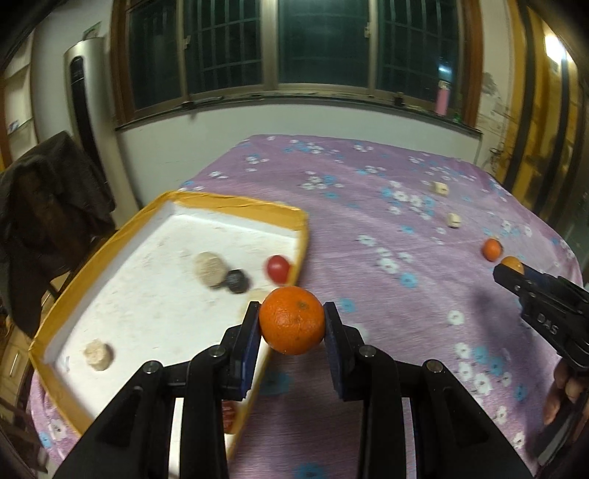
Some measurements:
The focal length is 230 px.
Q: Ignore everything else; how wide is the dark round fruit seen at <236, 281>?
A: 2.5cm
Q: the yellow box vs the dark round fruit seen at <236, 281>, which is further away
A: the yellow box
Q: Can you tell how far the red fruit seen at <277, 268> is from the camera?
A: 21.5cm
